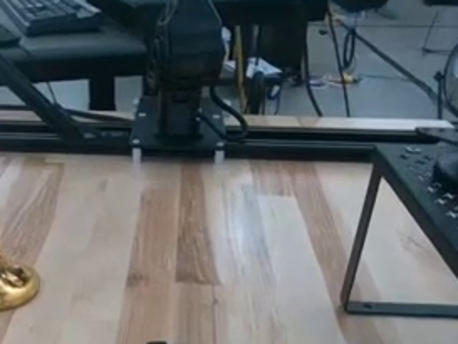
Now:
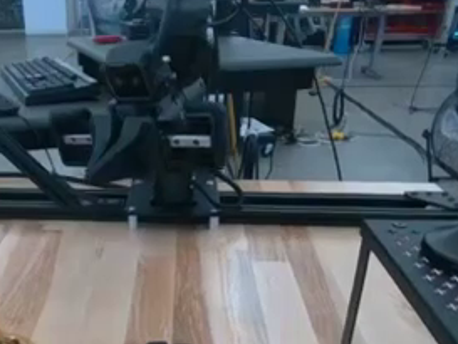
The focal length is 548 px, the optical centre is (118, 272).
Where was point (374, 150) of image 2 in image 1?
[384, 93]
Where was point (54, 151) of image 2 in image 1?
[56, 85]
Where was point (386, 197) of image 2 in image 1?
[397, 132]
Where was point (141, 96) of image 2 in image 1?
[149, 25]
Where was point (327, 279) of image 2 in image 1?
[333, 213]
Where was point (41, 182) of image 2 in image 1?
[43, 113]
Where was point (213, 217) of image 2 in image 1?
[219, 151]
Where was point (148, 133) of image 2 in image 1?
[154, 63]
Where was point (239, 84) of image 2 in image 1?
[248, 17]
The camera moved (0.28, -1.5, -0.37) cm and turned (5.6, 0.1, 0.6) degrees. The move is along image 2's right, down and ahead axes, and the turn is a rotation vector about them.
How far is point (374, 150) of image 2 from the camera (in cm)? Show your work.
Match in image 1: (384, 93)
Lens distortion: small
Corrected for the turn = (384, 93) rotated by (-5.6, -0.1, -0.6) degrees = (374, 148)
Parallax in y = 148 - 150 = -2 px, too small to triangulate
Depth by eye ≈ 361.1 cm
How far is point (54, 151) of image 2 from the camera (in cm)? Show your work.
Match in image 1: (56, 85)
Lens distortion: small
Corrected for the turn = (56, 85) rotated by (-5.6, -0.1, -0.6) degrees = (55, 144)
Parallax in y = 144 - 151 = -7 px, too small to triangulate
Depth by eye ≈ 99.8 cm
